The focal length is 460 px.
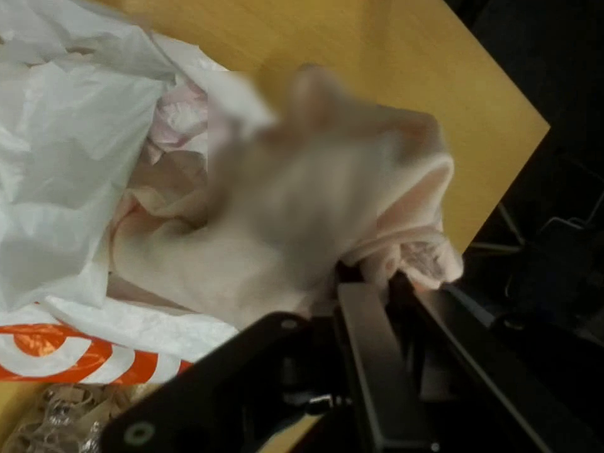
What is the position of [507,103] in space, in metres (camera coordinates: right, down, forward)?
(0.332, -0.199, 0.761)

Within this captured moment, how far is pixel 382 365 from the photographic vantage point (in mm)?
96

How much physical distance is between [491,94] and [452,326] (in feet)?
2.276

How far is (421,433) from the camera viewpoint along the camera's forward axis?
7.4 centimetres

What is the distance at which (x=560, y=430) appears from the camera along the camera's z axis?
76 mm

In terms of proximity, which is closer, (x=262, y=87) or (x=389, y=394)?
(x=389, y=394)

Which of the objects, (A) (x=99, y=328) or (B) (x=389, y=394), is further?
(A) (x=99, y=328)

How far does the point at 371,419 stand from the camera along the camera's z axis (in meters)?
0.078

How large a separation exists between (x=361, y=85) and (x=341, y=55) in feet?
0.170

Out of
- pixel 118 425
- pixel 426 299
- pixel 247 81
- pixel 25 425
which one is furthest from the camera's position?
pixel 25 425

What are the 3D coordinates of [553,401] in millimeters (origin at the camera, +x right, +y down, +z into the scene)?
(46, 32, 86)

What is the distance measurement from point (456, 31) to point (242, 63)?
1.023ft

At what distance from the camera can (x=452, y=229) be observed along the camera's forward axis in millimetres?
878

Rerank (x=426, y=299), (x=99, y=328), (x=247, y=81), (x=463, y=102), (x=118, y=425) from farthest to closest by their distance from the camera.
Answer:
(x=463, y=102)
(x=247, y=81)
(x=99, y=328)
(x=426, y=299)
(x=118, y=425)

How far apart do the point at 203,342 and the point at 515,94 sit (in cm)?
64.7

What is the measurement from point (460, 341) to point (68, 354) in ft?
1.404

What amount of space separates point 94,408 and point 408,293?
0.550 m

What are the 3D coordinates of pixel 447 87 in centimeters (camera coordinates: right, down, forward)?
(19.9, -19.2, 64.3)

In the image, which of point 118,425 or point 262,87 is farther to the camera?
point 262,87

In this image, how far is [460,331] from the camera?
11.2cm

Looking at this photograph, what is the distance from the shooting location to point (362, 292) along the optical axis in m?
0.131

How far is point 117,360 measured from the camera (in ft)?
1.501

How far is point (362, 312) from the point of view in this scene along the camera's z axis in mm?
122
